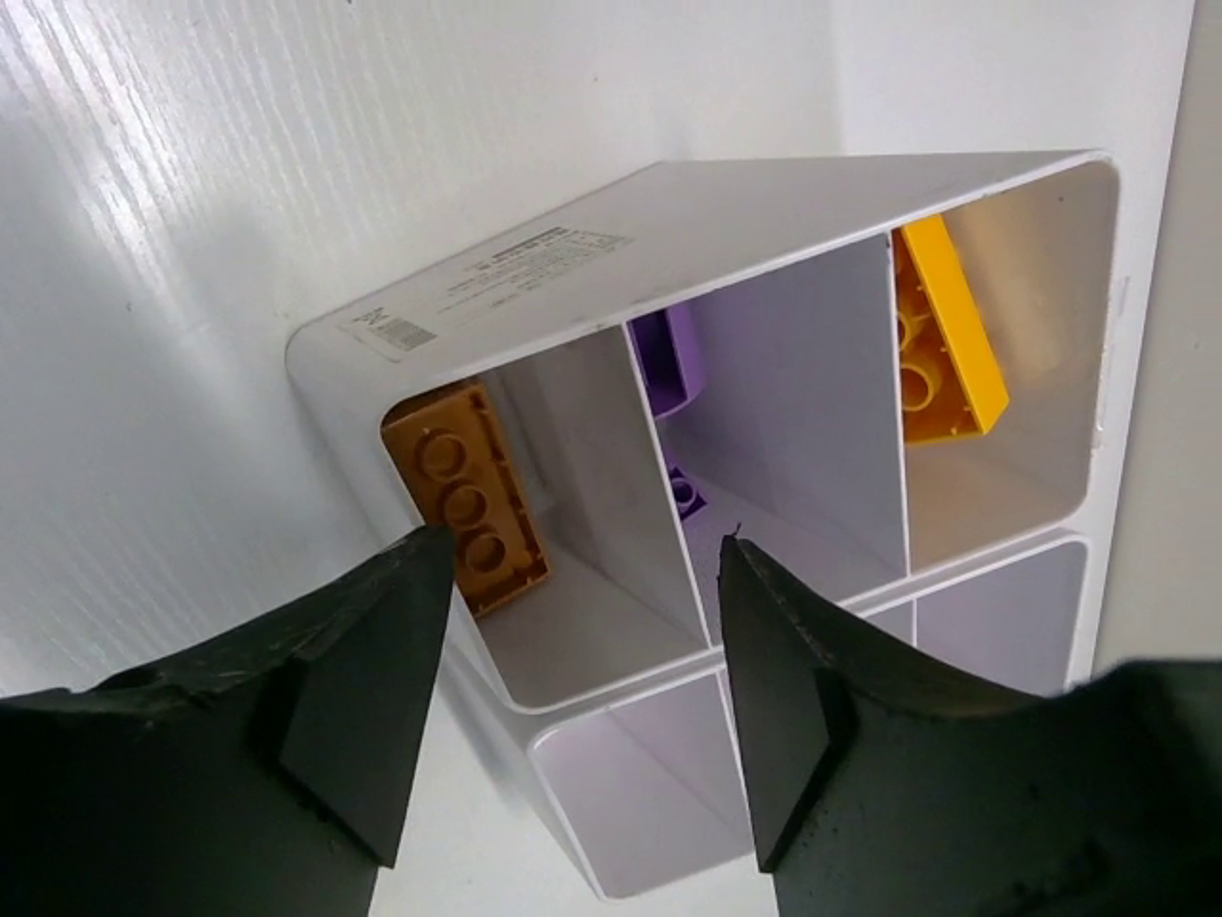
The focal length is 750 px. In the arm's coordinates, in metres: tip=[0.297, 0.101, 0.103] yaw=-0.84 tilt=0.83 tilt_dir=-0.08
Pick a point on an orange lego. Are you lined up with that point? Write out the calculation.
Orange lego: pixel (443, 438)
Spot straight below the gripper: (446, 466)
Offset right in the picture ≈ 0.000 m
Offset up in the picture ≈ 0.007 m
Picture right, in the arm's axes = (cos(yaw), sin(yaw)) = (cos(-0.84), sin(-0.84)) = (0.667, -0.745)
Picture up, in the arm's axes = (-sin(yaw), cos(yaw)) = (0.745, 0.667)
Move = offset right * picture right + offset up * picture up = 0.000 * (0.667, -0.745) + 0.007 * (0.745, 0.667) = (0.005, 0.005) m
Goal = tip + move = (0.297, 0.101) + (0.005, 0.005) = (0.302, 0.106) m
Length of the move = sqrt(0.005^2 + 0.005^2) = 0.007 m
Lined up (within 0.02 m)? 0.007 < 0.02, so yes
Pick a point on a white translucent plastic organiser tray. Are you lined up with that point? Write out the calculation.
White translucent plastic organiser tray: pixel (957, 543)
Spot straight below the gripper: (446, 466)
Offset right in the picture ≈ 0.104 m
Offset up in the picture ≈ -0.020 m
Picture right, in the arm's axes = (cos(yaw), sin(yaw)) = (cos(-0.84), sin(-0.84)) = (0.667, -0.745)
Picture up, in the arm's axes = (-sin(yaw), cos(yaw)) = (0.745, 0.667)
Move = offset right * picture right + offset up * picture up = 0.104 * (0.667, -0.745) + (-0.020) * (0.745, 0.667) = (0.054, -0.091) m
Goal = tip + move = (0.297, 0.101) + (0.054, -0.091) = (0.351, 0.010) m
Length of the move = sqrt(0.054^2 + (-0.091)^2) = 0.106 m
Lined up (within 0.02 m)? 0.106 >= 0.02, so no
